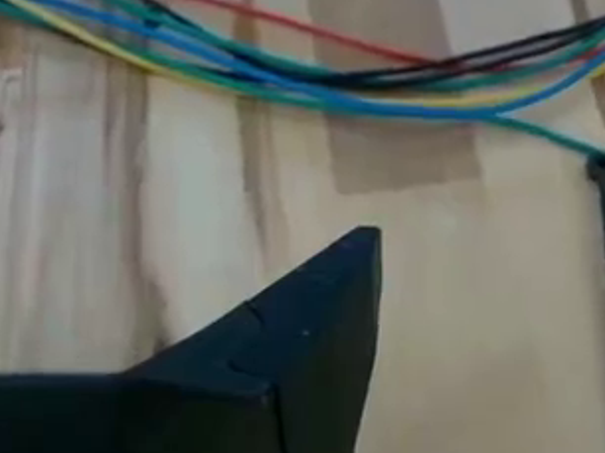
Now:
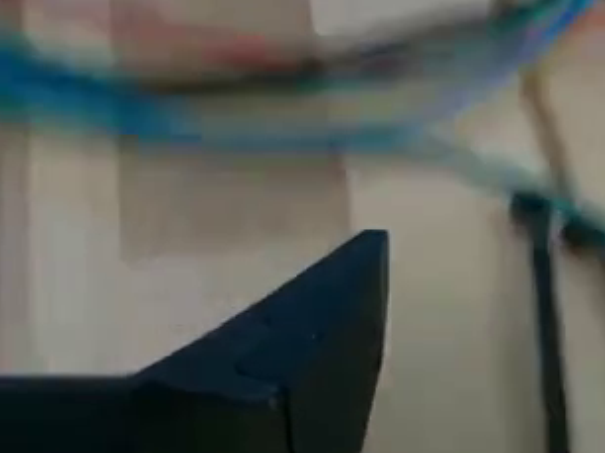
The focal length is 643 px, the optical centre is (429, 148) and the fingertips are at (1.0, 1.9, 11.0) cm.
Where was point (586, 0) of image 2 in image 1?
out of view
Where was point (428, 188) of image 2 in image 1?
[529, 152]
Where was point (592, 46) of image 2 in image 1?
out of view
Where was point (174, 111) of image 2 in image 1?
[354, 96]
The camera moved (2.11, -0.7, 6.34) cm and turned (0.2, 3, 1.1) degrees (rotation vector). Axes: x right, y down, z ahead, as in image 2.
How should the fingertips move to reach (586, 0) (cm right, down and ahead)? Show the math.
In image 1: out of view, so can't triangulate
Estimated depth ≈ 17.0 cm
Right of the camera = (x - centre x) * depth / focal length = (586 - 429) * 17.0 / 643 = 4.2 cm
Down from the camera = (y - centre y) * depth / focal length = (0 - 148) * 17.0 / 643 = -3.9 cm
Offset = (right, down, depth) - fingertips = (4.2, -3.9, 17.0) - (1.0, 1.9, 11.0) = (3.2, -5.8, 6.0) cm
Is that point where the fingertips would close? no
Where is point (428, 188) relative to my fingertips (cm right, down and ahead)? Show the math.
In image 1: (529, 152)
Lens distortion: small
Corrected for the turn = (529, 152) rotated by (-0.2, -3, -1.1) degrees = (495, 153)
Disparity in x = 495 - 428 = 67 px
Pixels from centre = 495 - 429 = 66 px
Depth = (focal length * move right - pixels from centre * move ahead) / disparity = (643 * 2.11 - 66 * 6.34) / 67 = (1356.73 - 418.44) / 67 = 938.29 / 67 = 14.0 cm
Right of the camera = (x - centre x) * depth / focal length = (428 - 429) * 14.0 / 643 = 0.0 cm
Down from the camera = (y - centre y) * depth / focal length = (188 - 148) * 14.0 / 643 = 0.9 cm
Offset = (right, down, depth) - fingertips = (0.0, 0.9, 14.0) - (1.0, 1.9, 11.0) = (-1.0, -1.0, 3.0) cm
Is that point where the fingertips would close? no
